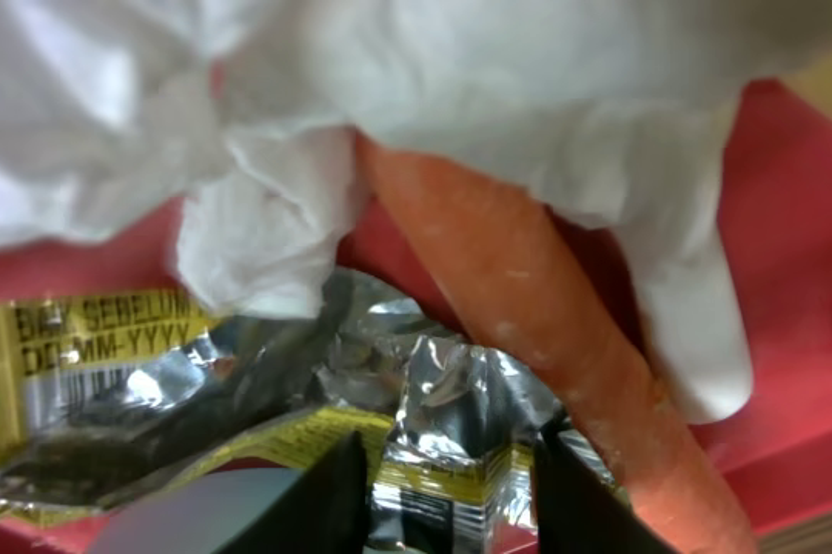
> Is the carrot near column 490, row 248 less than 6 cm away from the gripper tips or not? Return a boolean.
True
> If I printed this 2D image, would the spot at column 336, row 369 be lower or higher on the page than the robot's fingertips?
Higher
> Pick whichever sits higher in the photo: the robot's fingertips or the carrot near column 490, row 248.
The carrot near column 490, row 248
